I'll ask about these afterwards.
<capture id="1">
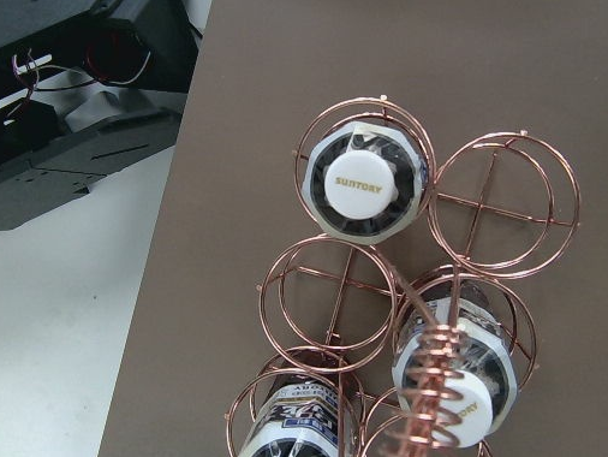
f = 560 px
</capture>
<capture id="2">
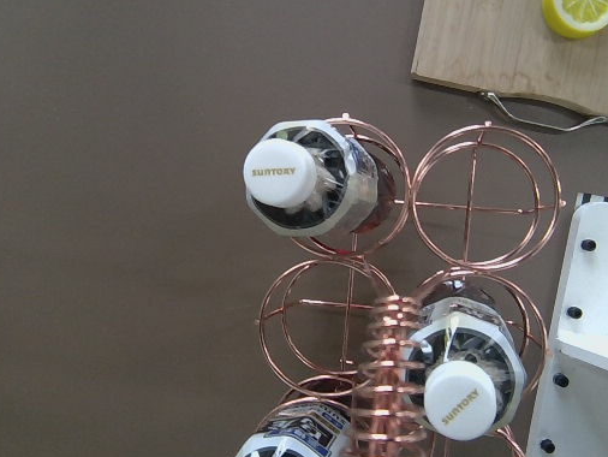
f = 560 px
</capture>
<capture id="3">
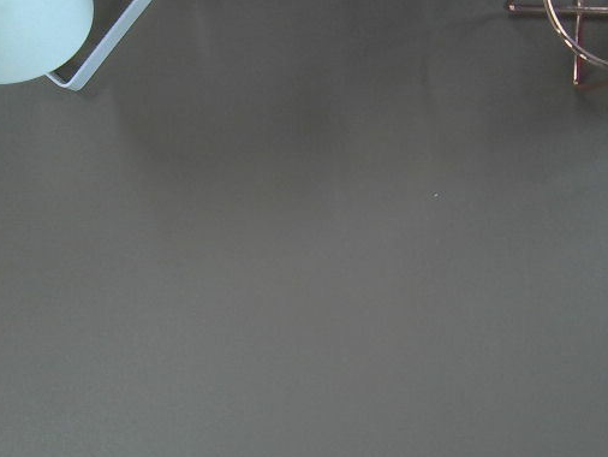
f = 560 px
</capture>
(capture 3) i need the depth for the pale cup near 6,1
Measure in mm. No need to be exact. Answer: About 212 millimeters.
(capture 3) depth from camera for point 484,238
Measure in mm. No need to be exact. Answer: Approximately 324 millimeters.
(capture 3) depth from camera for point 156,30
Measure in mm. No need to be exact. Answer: Its depth is about 320 millimeters.
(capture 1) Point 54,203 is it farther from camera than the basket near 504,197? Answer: yes
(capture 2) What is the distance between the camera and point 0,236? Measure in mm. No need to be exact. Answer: I'd say 505 millimeters.
